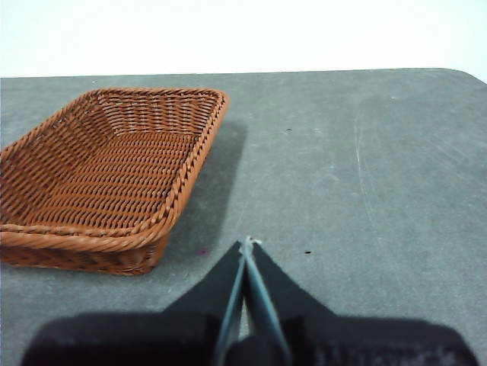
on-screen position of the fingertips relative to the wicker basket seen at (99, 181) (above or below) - below
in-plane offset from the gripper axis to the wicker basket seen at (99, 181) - 160mm left, then 60mm down
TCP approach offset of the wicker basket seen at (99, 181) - 230mm
